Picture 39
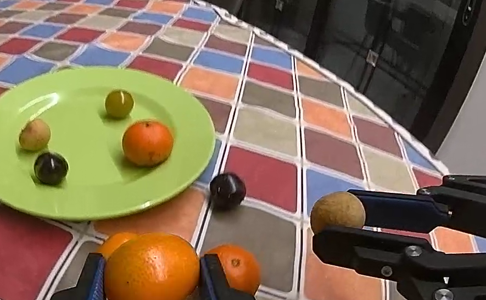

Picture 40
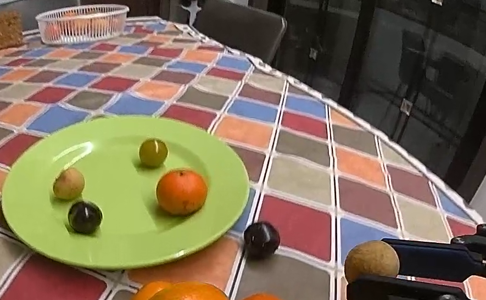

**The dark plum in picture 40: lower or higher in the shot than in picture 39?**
lower

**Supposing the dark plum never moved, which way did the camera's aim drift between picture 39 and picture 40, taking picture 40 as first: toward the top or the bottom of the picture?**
the bottom

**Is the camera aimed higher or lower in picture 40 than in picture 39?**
higher

